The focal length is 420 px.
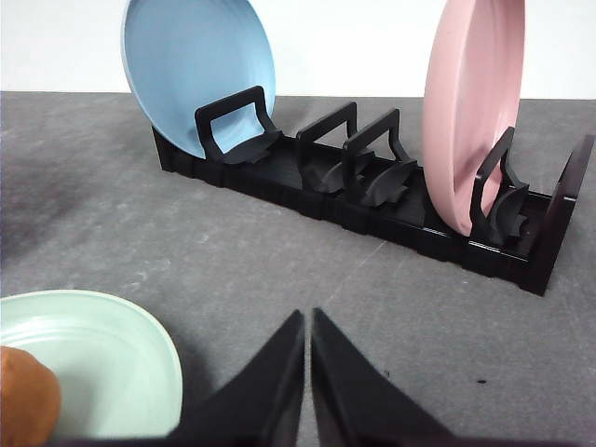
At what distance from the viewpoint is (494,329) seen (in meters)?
0.27

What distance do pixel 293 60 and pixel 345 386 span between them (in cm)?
67.1

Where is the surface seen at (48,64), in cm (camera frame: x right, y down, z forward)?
(-45.9, -28.2, 75.4)

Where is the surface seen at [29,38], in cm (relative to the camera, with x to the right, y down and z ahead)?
(-48.3, -32.1, 73.4)

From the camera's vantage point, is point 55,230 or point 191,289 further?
point 55,230

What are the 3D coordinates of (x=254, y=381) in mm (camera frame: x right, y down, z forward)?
(-10, 32, 84)

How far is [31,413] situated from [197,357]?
0.297 feet

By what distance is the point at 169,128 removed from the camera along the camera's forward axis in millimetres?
426

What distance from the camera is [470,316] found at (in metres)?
0.28

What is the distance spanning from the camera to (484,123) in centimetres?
38.3

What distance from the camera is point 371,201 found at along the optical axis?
1.215 ft

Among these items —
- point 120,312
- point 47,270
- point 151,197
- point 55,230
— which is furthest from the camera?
point 151,197

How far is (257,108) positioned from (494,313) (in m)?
0.34

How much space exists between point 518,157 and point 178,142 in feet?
1.25

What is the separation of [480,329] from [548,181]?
0.800ft

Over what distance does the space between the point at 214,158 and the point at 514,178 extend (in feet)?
0.96

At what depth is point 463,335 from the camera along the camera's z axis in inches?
10.63

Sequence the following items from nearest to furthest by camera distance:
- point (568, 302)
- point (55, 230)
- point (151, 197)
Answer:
point (568, 302) < point (55, 230) < point (151, 197)

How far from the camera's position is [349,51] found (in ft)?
2.18

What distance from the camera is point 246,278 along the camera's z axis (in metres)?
0.32

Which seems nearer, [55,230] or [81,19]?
[55,230]

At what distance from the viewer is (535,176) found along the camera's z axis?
44.9cm

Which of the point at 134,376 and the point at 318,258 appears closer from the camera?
the point at 134,376
